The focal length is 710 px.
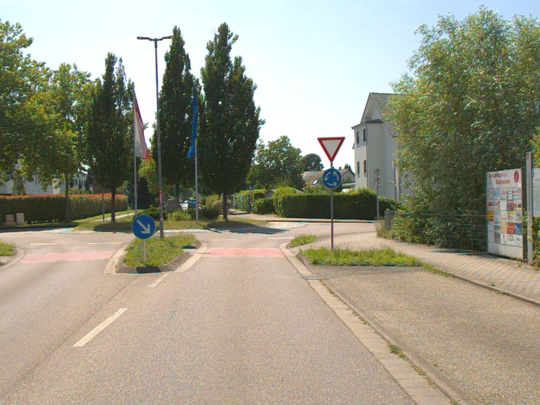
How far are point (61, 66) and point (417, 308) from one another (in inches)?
2094

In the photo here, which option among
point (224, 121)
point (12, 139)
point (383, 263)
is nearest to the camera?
point (383, 263)

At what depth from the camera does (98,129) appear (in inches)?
1669

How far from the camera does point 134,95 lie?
4124cm

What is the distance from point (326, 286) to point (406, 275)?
2.13 m

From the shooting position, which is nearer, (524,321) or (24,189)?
(524,321)

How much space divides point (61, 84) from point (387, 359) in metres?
55.2

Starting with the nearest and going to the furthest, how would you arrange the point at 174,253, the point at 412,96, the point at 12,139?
the point at 174,253 → the point at 412,96 → the point at 12,139

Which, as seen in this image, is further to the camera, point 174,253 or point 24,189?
point 24,189

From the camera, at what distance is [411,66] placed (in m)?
22.0

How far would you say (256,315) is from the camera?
10.2m

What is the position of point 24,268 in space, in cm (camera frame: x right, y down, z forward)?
(-690, 177, 1962)

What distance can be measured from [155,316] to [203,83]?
33.7 m

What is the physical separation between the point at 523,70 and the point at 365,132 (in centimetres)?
4475

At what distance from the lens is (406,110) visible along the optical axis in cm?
2346

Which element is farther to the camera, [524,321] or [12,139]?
[12,139]

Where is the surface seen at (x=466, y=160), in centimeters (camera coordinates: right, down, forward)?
(578, -119, 2128)

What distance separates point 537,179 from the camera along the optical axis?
15749 millimetres

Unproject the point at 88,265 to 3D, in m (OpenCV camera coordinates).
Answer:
(-5.06, 1.68, 19.50)

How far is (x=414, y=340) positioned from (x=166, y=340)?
9.43 feet

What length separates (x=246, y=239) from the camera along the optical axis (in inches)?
1245

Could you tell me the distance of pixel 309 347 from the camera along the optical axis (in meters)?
7.96

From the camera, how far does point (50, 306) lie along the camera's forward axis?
1115 centimetres
